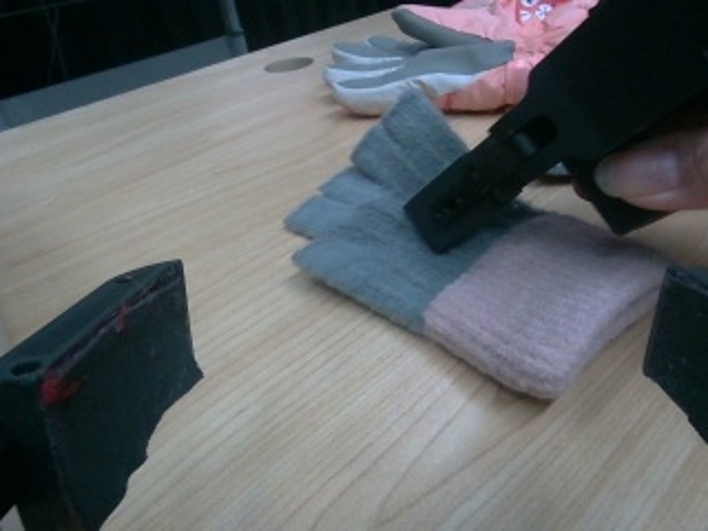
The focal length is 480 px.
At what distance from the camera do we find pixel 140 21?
4.850 ft

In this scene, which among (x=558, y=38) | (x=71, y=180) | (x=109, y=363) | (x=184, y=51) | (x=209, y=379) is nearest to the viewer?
(x=109, y=363)

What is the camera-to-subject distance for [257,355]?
7.00 inches

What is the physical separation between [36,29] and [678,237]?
1.64 m

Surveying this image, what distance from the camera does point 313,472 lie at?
0.14 meters

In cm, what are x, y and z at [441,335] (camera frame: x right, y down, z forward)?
(3.0, 2.4, 16.5)

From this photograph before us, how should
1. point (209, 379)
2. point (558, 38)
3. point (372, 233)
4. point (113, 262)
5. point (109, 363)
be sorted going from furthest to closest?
point (558, 38) > point (113, 262) > point (372, 233) > point (209, 379) > point (109, 363)

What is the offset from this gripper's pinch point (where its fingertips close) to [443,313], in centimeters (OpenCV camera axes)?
(1.7, 0.9, 5.3)

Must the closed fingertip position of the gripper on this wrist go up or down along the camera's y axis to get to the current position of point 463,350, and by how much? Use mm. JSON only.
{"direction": "down", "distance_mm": 21}

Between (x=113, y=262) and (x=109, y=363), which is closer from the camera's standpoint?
(x=109, y=363)

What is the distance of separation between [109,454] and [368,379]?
0.10 m

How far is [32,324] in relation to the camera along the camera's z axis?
0.21 meters

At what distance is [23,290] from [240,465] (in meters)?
0.16

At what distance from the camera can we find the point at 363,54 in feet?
1.23

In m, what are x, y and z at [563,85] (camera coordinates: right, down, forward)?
(0.058, -0.050, 0.130)

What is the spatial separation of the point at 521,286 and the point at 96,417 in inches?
5.30

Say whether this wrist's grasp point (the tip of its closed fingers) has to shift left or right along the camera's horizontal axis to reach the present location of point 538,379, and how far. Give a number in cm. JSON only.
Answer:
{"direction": "right", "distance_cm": 4.0}

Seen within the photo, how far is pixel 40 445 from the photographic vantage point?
0.06 metres

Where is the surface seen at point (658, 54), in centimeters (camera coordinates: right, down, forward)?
(7.3, -5.1, 11.2)

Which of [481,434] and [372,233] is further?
[372,233]

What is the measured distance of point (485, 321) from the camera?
0.16m

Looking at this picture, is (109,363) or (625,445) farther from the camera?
(625,445)

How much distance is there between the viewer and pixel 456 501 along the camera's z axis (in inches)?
4.95

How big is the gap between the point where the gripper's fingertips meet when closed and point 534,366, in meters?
0.05

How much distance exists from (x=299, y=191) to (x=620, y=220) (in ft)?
0.55

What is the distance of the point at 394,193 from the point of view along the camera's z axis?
222mm

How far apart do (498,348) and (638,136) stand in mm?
75
